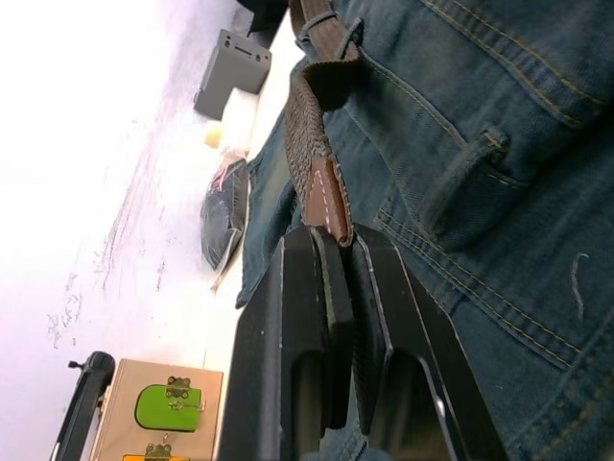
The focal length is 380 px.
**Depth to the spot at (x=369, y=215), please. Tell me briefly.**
About 241 mm from the camera.

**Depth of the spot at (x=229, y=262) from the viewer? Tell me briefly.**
616 mm, roughly.

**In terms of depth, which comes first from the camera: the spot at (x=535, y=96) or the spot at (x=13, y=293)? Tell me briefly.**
The spot at (x=535, y=96) is closer to the camera.

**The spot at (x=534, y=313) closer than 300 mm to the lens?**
yes

